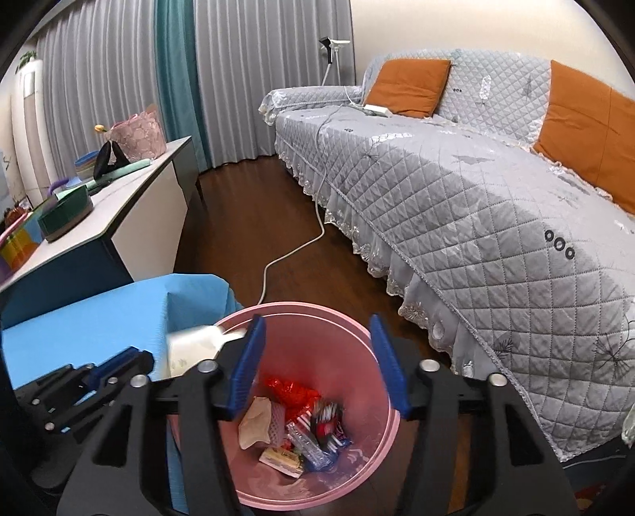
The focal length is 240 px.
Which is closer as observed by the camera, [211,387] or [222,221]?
[211,387]

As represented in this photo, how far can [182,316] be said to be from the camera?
11.97 inches

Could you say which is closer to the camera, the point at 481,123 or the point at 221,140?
the point at 481,123

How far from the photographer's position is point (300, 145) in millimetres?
997

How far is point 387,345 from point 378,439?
0.627 ft

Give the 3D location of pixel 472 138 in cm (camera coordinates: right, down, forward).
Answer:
(46.2, -36.4, 54.9)

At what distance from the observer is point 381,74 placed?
1103 mm

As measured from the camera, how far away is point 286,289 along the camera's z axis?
0.740 meters

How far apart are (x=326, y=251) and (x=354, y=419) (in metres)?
0.615

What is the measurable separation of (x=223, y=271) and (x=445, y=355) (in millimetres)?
752

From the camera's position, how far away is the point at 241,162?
2016 mm

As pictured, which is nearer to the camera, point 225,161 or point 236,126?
point 236,126

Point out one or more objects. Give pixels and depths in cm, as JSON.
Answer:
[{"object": "pink bin", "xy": [331, 357], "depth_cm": 33.7}]

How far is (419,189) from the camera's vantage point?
1.319 feet

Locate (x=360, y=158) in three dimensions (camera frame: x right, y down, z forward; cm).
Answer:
(10.7, -25.1, 55.7)

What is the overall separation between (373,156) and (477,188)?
27.9 cm

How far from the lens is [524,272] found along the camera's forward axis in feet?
0.756

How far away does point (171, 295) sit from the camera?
0.301m
